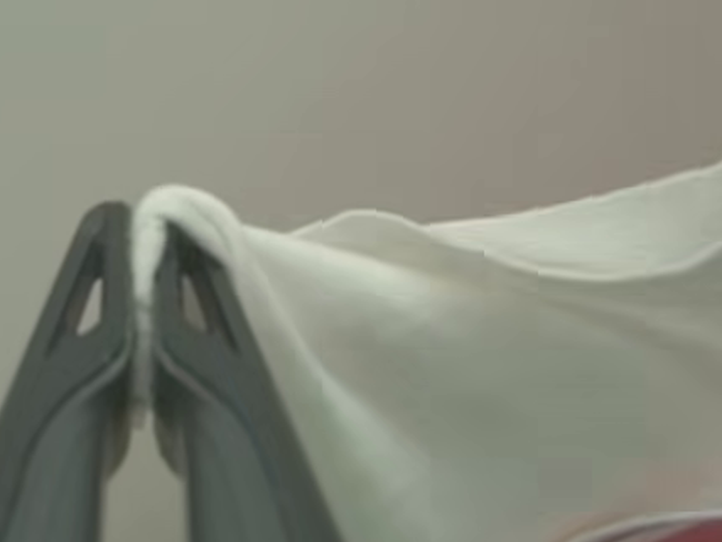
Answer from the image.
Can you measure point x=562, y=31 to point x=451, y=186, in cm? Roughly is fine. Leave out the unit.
6

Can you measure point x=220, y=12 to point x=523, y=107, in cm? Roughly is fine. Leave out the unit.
11

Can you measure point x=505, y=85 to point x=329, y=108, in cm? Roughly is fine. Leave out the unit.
6

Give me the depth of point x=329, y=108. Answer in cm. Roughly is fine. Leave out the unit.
28

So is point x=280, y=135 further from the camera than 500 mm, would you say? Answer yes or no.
no

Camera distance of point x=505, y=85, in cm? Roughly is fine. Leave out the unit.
30

